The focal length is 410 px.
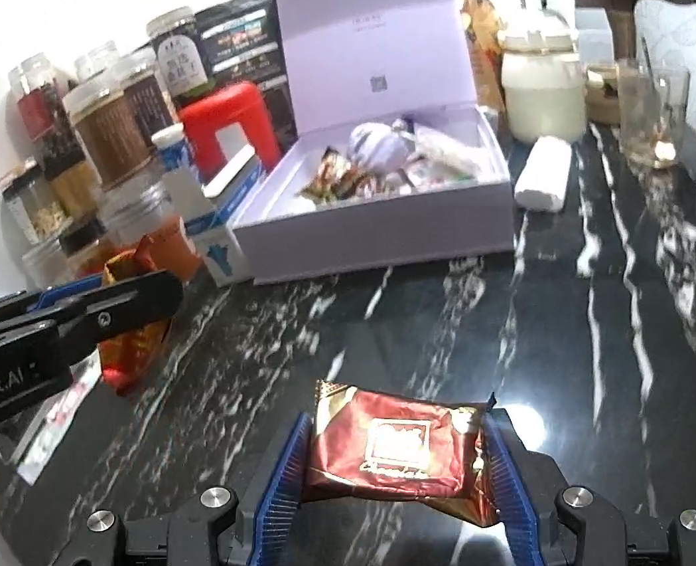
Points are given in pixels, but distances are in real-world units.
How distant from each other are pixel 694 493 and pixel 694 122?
59.0 cm

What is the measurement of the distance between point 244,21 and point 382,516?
1.818 ft

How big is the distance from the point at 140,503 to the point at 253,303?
0.18 meters

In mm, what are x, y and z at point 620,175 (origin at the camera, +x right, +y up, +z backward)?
(272, 115, -337)

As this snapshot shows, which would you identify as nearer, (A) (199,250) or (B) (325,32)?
(A) (199,250)

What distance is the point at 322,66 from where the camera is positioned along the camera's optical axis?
456 millimetres

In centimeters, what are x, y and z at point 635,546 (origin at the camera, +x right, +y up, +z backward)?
(5.5, -5.2, -5.3)

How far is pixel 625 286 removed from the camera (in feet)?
0.74

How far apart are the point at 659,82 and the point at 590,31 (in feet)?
1.68

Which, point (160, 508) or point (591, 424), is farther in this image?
point (160, 508)

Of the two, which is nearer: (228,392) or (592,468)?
(592,468)

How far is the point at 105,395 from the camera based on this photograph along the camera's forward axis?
0.979ft

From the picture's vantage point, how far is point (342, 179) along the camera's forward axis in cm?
35.9

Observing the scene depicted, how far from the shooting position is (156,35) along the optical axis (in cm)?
35.5

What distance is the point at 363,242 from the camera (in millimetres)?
312

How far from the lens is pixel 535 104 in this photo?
1.265ft

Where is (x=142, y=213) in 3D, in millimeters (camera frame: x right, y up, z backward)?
(-185, 63, -331)

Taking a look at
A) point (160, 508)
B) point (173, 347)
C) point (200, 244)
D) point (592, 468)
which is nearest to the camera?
point (592, 468)

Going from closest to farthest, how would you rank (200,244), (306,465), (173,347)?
(306,465), (173,347), (200,244)

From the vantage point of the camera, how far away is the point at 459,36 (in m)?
0.41

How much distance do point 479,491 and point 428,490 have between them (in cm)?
1.4

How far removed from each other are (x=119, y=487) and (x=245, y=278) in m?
0.21

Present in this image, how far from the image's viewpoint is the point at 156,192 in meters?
0.33
